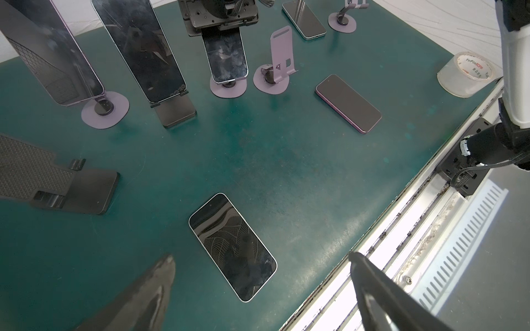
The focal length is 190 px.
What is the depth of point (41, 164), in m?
0.249
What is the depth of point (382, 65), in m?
0.481
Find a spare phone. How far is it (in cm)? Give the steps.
Pixel: (232, 246)
Edges: (203, 205), (262, 286)
Span in pixels = √((262 − 203)² + (286 − 205)²) = 100 px
Actual span ≈ 15.0 cm
Distance = focal length × actual span ÷ span in pixels = 190 × 15.0 ÷ 100 = 28.5 cm
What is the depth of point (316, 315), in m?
0.271
